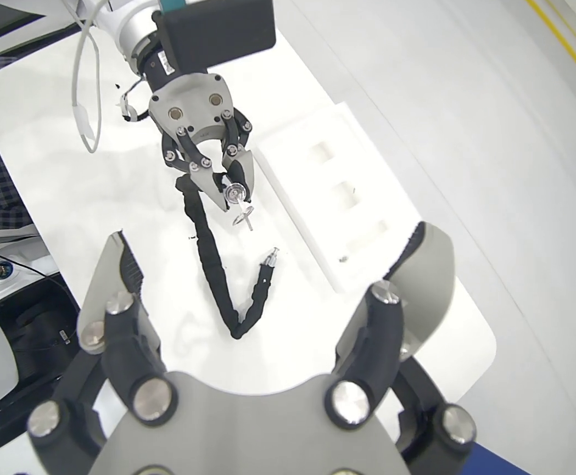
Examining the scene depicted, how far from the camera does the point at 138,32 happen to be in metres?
0.193

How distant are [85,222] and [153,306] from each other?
0.603ft

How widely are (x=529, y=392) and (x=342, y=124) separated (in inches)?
63.07

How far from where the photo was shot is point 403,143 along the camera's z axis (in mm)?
1321

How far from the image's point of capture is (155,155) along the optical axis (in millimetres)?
445

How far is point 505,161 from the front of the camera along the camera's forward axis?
4.765 ft

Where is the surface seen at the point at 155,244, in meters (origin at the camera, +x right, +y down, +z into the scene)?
(-0.230, 0.012, 0.431)

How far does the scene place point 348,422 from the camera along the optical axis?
0.055 metres

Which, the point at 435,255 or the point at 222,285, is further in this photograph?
the point at 222,285

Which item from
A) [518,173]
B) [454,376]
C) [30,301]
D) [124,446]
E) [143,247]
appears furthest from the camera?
[518,173]

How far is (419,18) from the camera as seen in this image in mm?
1482

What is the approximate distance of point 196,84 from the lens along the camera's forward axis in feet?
0.713

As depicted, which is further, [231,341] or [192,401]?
[231,341]

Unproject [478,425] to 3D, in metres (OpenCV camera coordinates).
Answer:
(0.835, 0.824, 1.194)

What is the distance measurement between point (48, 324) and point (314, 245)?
2.442ft

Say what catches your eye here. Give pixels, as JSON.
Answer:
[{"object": "black sheathed cable", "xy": [210, 247]}]

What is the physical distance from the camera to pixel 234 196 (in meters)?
0.241

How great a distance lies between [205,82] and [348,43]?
4.871 feet
